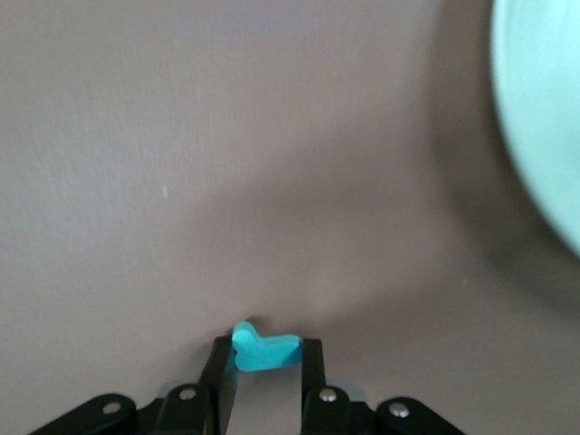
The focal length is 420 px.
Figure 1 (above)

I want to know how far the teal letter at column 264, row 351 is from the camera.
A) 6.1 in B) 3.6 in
A)
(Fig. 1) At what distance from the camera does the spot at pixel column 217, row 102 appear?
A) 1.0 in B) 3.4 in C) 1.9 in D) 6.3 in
D)
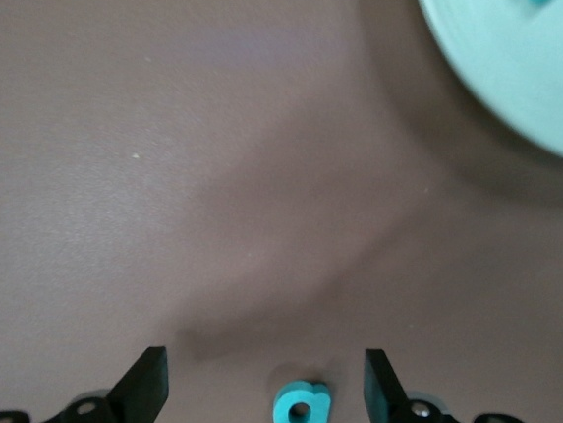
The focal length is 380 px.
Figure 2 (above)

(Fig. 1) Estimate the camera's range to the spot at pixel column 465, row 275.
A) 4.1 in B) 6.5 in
B)
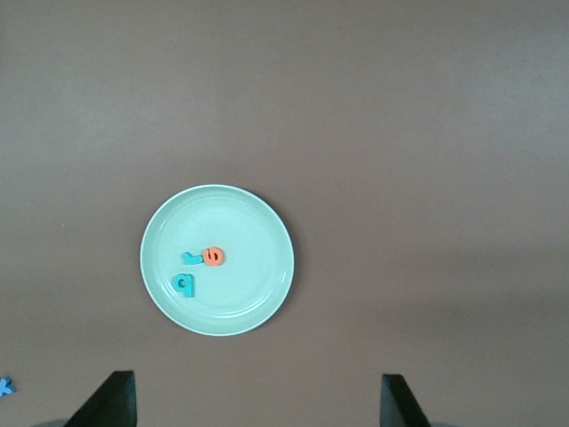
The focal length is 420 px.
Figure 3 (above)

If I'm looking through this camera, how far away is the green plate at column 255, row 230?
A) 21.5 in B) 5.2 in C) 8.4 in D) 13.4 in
A)
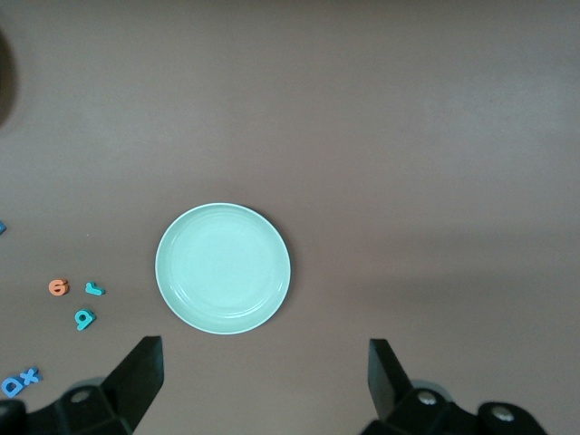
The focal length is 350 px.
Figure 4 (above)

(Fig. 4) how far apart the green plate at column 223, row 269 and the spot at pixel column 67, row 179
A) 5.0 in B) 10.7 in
B)
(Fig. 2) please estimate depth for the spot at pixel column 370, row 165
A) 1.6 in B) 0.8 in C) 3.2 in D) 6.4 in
D)
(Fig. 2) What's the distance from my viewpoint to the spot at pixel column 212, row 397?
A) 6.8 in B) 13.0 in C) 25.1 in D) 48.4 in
A)
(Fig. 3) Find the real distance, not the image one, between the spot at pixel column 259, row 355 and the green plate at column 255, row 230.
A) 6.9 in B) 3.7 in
A)
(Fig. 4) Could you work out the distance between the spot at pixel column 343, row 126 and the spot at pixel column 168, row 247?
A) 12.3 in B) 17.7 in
A)
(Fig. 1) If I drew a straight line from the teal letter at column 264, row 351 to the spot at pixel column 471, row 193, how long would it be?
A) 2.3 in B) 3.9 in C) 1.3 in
B)
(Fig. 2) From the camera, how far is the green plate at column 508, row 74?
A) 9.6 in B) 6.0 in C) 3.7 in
B)
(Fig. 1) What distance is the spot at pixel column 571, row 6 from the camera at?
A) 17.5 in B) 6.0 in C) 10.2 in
B)
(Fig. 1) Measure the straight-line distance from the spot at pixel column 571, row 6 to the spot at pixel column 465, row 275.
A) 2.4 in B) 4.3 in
B)
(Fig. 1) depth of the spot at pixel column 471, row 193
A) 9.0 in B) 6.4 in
B)
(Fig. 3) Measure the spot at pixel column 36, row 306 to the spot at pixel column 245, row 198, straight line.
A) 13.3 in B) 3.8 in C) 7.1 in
A)
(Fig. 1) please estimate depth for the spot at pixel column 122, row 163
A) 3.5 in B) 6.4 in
B)
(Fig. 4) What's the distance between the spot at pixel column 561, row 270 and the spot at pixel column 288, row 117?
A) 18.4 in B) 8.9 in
A)
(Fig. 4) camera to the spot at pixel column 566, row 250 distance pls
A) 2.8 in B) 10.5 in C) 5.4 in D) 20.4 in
D)
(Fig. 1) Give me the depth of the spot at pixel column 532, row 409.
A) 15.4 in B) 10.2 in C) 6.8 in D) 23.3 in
C)
